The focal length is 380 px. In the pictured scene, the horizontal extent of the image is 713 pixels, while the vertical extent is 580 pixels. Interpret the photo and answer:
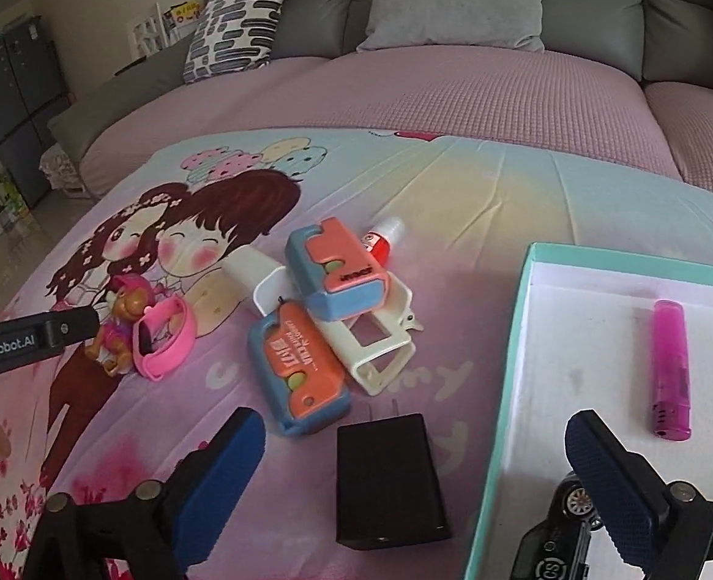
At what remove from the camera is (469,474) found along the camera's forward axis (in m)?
0.143

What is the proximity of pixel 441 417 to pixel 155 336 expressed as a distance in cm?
20.8

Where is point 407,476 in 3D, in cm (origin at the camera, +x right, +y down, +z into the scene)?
(1.7, 6.9, 12.7)

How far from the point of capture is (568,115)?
1.208 ft

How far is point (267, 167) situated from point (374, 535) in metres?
0.348

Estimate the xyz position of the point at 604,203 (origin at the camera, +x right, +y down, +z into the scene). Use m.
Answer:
(0.184, -0.068, 0.233)

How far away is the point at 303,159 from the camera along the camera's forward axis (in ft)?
1.201

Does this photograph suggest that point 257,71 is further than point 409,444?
Yes

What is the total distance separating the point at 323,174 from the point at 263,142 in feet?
0.493

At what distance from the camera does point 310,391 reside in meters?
0.171

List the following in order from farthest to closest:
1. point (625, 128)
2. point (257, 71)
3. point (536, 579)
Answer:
1. point (257, 71)
2. point (625, 128)
3. point (536, 579)

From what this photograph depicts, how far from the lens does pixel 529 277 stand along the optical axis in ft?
0.588

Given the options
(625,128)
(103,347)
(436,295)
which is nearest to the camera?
(436,295)

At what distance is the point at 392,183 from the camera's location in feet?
0.985

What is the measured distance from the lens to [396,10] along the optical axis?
0.649 m

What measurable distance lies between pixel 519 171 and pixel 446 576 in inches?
11.32

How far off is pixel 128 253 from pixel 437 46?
0.667m

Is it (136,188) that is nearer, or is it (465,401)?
(465,401)

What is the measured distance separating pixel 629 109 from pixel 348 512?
0.574 m

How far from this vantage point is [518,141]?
0.356 m

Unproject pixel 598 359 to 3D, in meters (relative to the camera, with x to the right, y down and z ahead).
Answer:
(0.119, 0.034, 0.156)

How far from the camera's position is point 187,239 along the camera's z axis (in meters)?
0.310

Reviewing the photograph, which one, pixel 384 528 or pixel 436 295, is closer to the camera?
pixel 384 528
